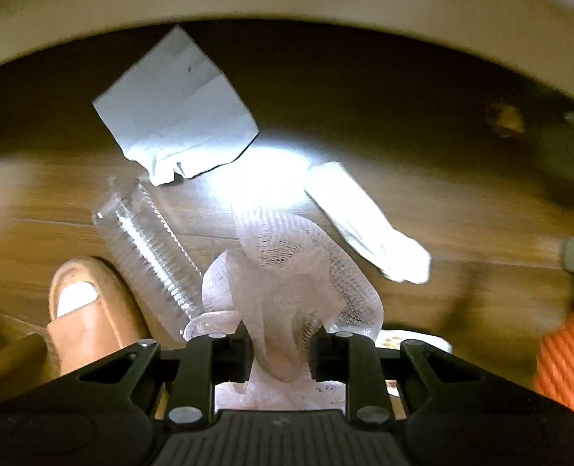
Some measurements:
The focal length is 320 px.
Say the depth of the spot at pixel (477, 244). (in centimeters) 30.3 cm
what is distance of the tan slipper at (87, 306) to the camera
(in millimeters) 268 mm
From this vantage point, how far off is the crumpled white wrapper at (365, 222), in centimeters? 29.2 cm
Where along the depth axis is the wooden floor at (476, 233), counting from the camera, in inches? 11.9 in
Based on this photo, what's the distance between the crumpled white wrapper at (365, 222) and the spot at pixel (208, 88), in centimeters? 19.1 cm
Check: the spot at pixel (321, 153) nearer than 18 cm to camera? No
